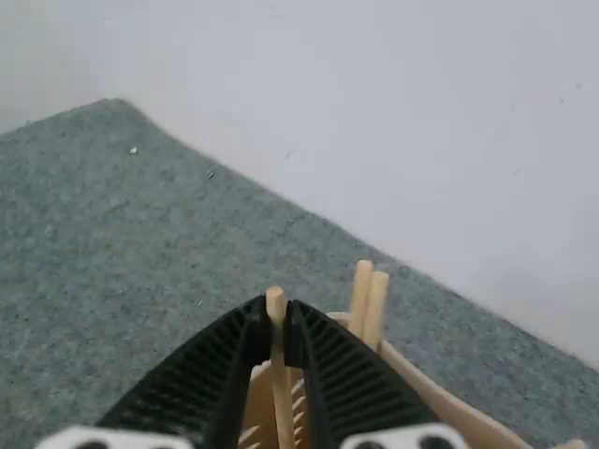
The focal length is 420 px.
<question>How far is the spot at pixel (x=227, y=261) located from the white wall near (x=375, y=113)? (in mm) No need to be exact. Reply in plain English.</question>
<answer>Just about 180 millimeters.</answer>
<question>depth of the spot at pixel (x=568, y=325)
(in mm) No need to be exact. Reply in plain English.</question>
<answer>The camera is 354 millimeters from the spot at pixel (x=568, y=325).</answer>
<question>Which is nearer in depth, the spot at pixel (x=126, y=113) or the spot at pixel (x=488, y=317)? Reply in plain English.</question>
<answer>Going with the spot at pixel (x=488, y=317).</answer>
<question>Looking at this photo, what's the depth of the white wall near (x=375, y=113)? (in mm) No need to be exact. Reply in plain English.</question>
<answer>Roughly 362 millimeters.</answer>
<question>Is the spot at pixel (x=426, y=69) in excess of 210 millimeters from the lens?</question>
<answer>Yes.</answer>
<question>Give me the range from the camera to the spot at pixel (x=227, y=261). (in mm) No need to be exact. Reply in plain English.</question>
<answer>Its depth is about 364 millimeters.</answer>
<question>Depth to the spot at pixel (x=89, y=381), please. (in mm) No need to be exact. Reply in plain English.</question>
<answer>I'd estimate 281 millimeters.</answer>
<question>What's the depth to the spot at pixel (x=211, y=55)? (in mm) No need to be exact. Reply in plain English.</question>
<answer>That's 435 millimeters.</answer>
